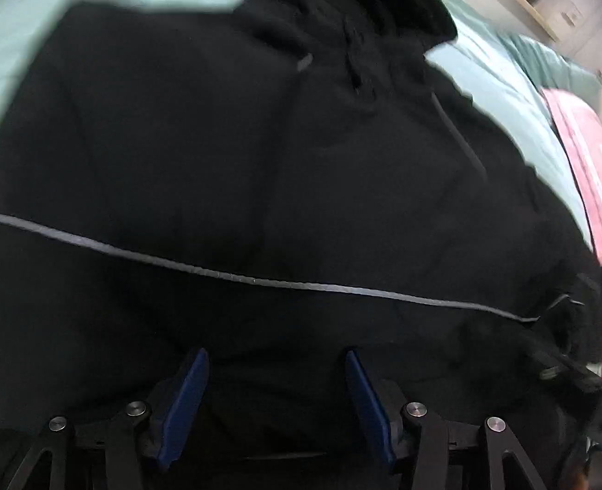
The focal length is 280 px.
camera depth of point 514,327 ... 16 cm
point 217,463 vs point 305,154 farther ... point 305,154
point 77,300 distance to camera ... 9 cm
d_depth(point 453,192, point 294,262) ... 5 cm
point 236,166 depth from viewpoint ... 13 cm
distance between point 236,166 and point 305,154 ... 4 cm
